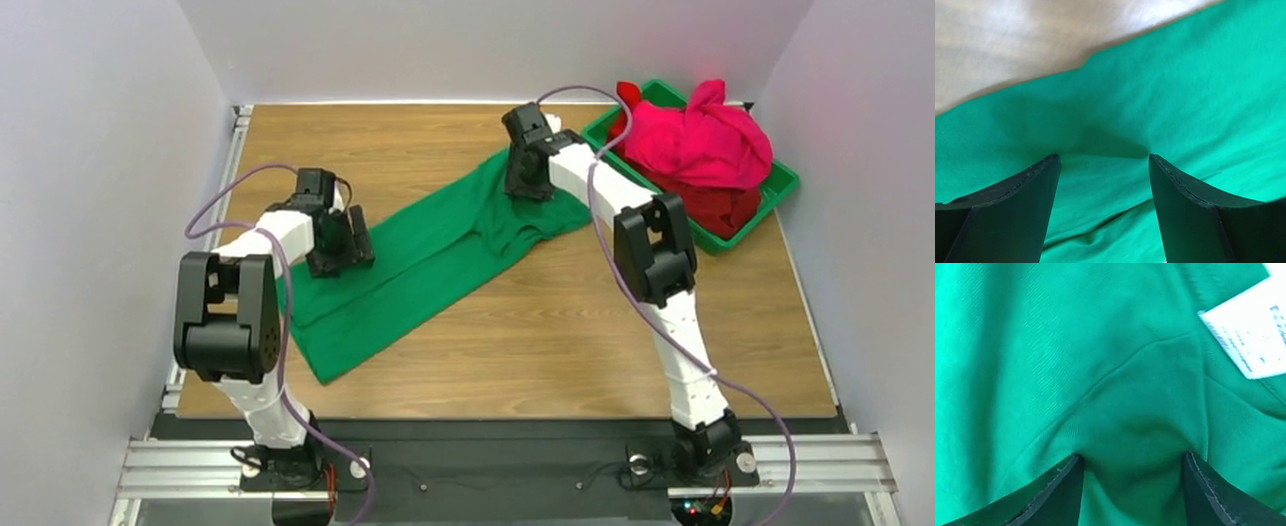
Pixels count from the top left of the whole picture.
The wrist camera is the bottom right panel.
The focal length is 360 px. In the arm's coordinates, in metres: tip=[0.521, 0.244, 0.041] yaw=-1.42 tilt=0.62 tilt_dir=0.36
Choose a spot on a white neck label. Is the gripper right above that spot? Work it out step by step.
White neck label: pixel (1262, 327)
Spot straight below the gripper: (1131, 462)
Error right in the picture ≈ 0.049 m
Error up in the picture ≈ 0.054 m
Picture right, in the arm's axes = (cos(yaw), sin(yaw)) = (cos(-1.42), sin(-1.42)) = (0.150, -0.989)
Picture up, in the arm's axes = (-sin(yaw), cos(yaw)) = (0.989, 0.150)
Move = error right × picture right + error up × picture up = 0.049 × (0.150, -0.989) + 0.054 × (0.989, 0.150) = (0.061, -0.040) m
New position = tip + move = (0.521, 0.244) + (0.061, -0.040) = (0.582, 0.204) m
Length of the move = √(0.061² + (-0.040)²) = 0.073 m
Lined up (within 0.02 m)? 0.073 ≥ 0.02, so no
